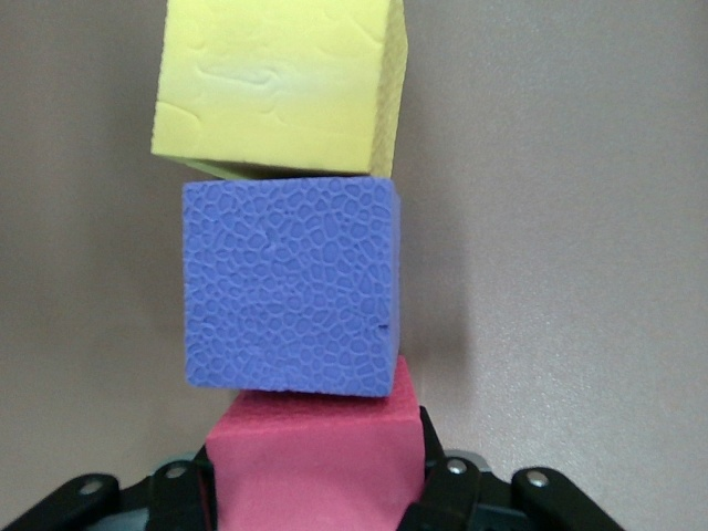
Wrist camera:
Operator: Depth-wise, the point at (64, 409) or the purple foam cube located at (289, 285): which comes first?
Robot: The purple foam cube located at (289, 285).
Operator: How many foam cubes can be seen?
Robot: There are three foam cubes.
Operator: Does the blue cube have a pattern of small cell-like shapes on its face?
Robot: Yes, its face is covered in small, irregular cell-like shapes.
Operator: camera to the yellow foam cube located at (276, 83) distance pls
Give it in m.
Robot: 0.111 m.
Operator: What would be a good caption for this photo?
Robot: Colourful foam cubes lined up by a black gripper over a plain grey surface.
